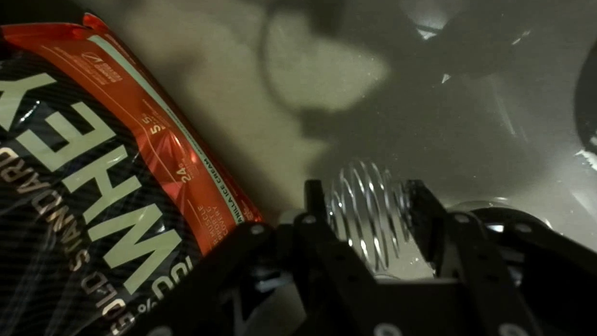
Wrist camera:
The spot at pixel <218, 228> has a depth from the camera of 13.3in.
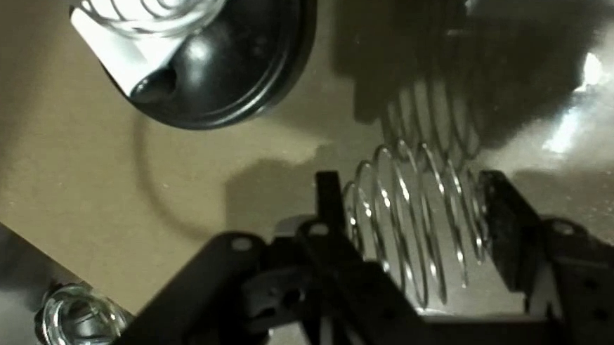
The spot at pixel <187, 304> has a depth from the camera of 3.9in.
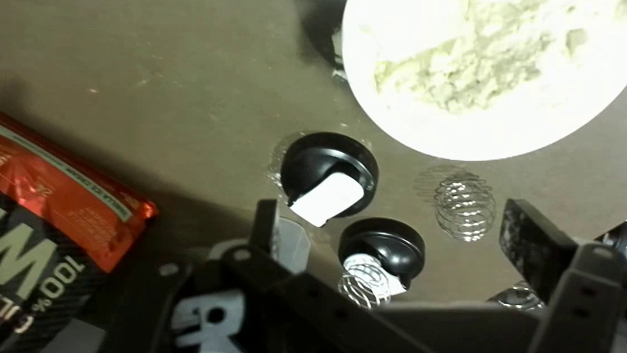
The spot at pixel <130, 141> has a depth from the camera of 17.5in.
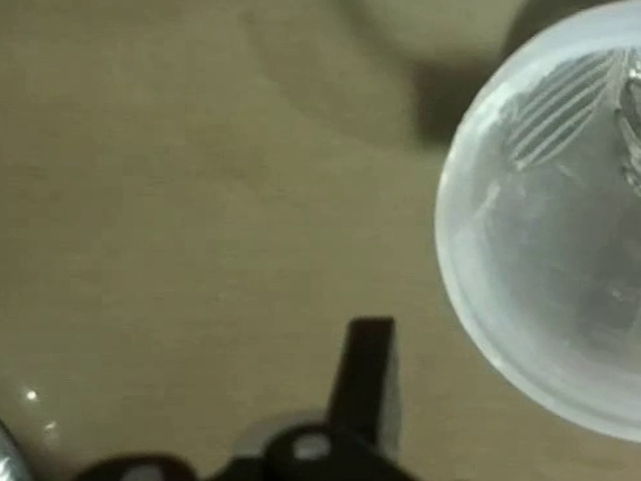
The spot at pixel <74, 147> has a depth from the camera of 16.7in.
